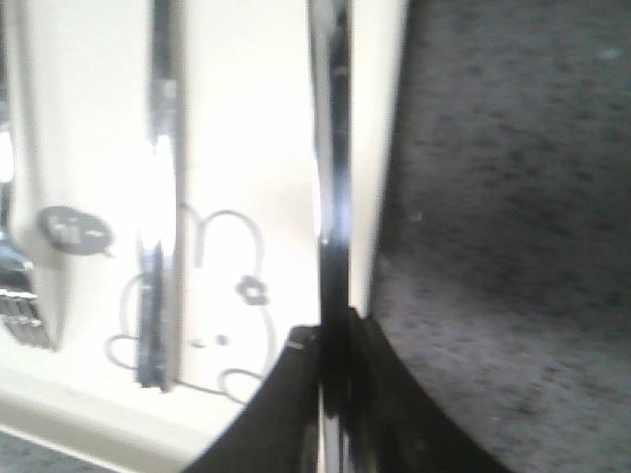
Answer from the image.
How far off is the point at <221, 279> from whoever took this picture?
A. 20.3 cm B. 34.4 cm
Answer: A.
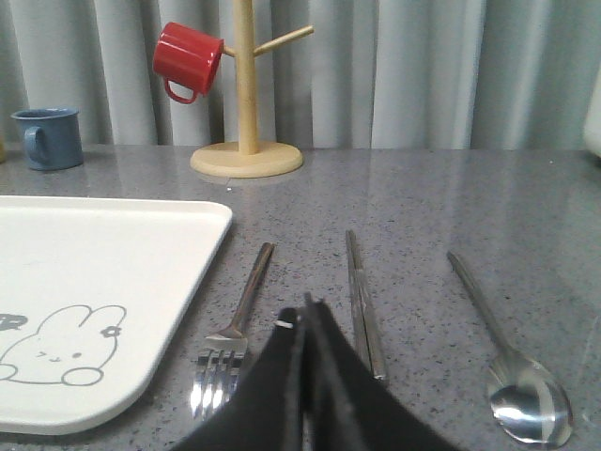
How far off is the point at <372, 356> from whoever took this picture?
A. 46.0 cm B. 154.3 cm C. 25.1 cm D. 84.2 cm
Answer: C.
